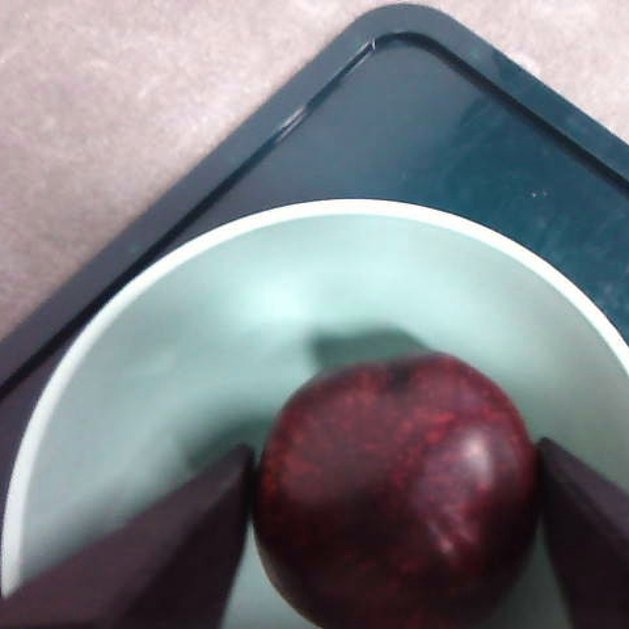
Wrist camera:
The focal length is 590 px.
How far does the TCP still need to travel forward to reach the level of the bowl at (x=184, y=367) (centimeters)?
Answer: 2.1
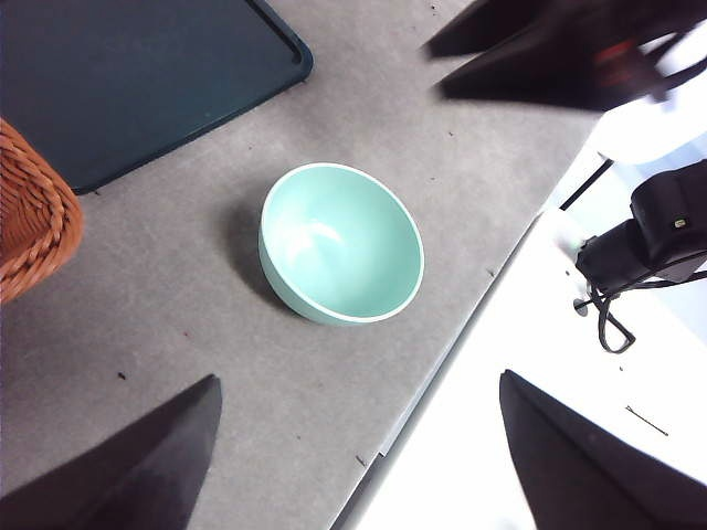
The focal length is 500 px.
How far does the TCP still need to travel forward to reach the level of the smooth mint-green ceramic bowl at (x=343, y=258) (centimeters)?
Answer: 26.6
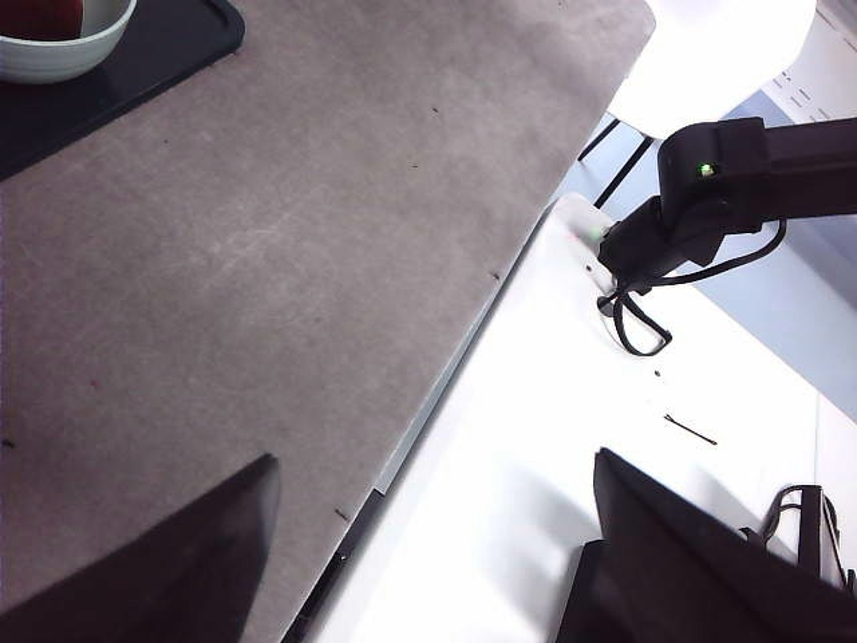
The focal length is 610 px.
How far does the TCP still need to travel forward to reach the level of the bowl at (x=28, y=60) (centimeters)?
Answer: 22.5
